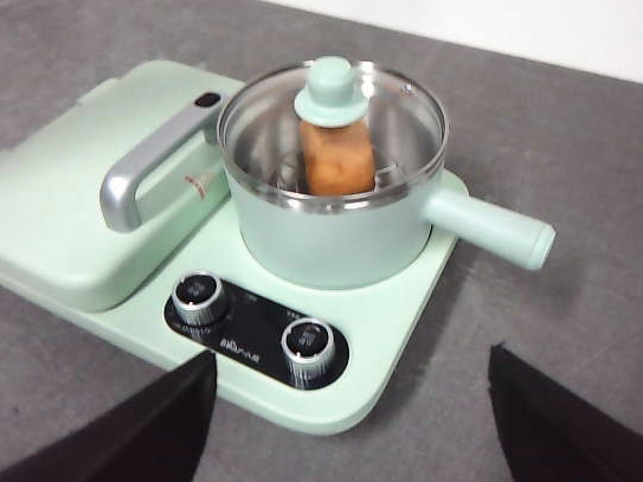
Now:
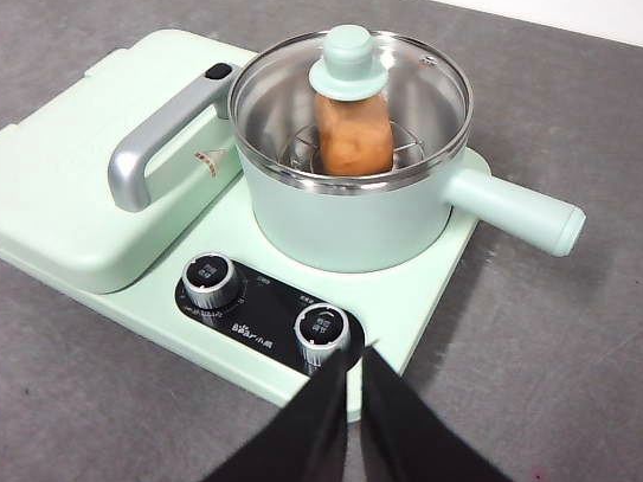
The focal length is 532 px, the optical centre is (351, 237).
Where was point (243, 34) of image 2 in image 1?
[230, 65]
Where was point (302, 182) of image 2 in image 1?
[288, 202]
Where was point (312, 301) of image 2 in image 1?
[297, 316]
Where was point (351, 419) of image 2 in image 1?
[336, 430]
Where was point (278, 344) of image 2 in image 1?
[265, 357]
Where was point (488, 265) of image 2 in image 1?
[468, 282]
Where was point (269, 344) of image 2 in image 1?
[256, 358]
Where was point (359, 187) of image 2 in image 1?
[342, 207]
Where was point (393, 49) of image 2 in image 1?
[374, 79]
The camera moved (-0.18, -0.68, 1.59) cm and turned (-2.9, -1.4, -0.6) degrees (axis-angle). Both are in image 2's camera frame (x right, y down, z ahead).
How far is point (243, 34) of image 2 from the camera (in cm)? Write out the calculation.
In image 1: (230, 65)
Lens distortion: small
With the camera's turn undone = (230, 65) rotated by (2.9, 1.4, 0.6) degrees = (244, 35)
Disparity in x = 244 − 243 = 1 px, too small to triangulate
Estimated depth ≈ 67.0 cm
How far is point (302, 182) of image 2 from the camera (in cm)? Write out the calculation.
In image 1: (288, 202)
Lens distortion: small
With the camera's turn undone = (288, 202) rotated by (2.9, 1.4, 0.6) degrees = (301, 174)
Disparity in y = 174 − 182 = -8 px, too small to triangulate
Estimated depth ≈ 30.8 cm
